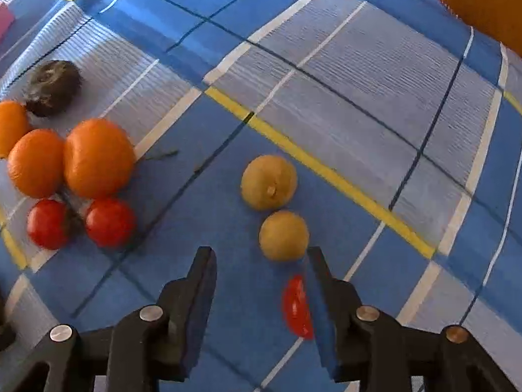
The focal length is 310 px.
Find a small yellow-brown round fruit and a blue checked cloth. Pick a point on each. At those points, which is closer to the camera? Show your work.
Small yellow-brown round fruit: pixel (283, 233), depth ≈ 13.6 cm
Blue checked cloth: pixel (454, 186), depth ≈ 16.0 cm
Depths: 13.6 < 16.0
Closer to the camera: small yellow-brown round fruit
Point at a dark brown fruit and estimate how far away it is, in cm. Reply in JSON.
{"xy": [53, 87], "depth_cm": 15.7}
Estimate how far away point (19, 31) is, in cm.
21.7
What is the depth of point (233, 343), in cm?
13.1
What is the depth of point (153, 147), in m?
0.168
